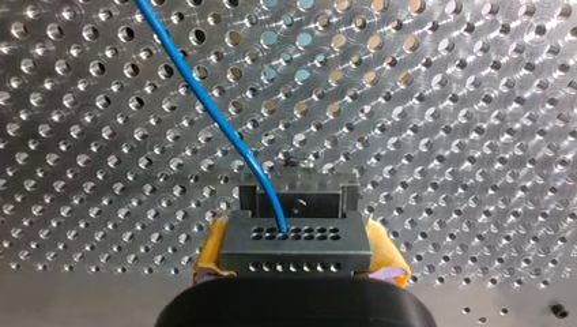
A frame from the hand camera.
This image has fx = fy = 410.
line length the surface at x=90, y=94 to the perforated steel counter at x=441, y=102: 21.3 centimetres.
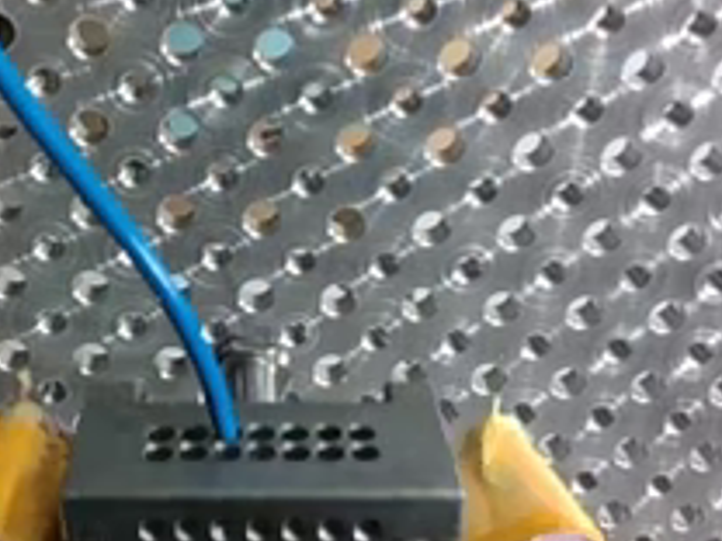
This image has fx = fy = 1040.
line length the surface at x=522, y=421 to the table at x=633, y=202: 6.4 centimetres.
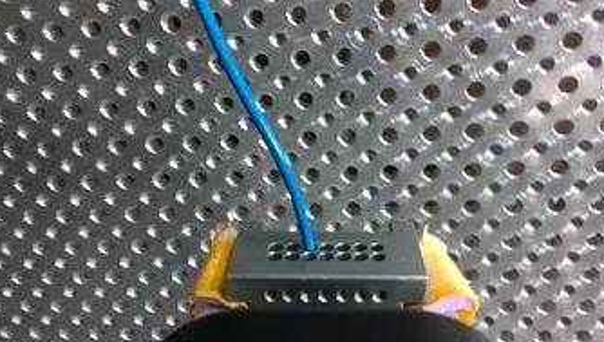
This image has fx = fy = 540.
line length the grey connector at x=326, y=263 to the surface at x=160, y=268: 21.9 centimetres.
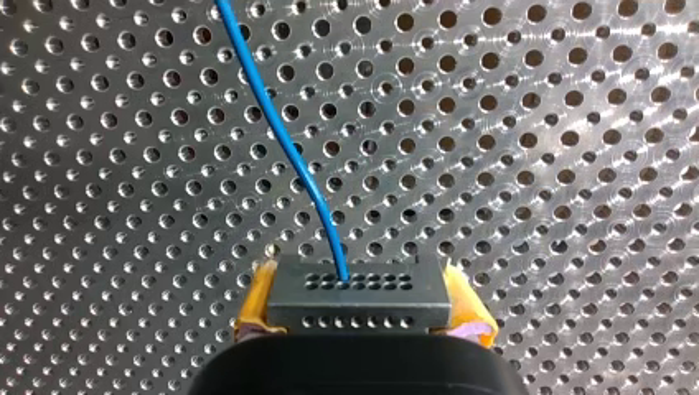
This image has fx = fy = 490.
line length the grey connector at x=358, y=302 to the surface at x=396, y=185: 16.2 centimetres.
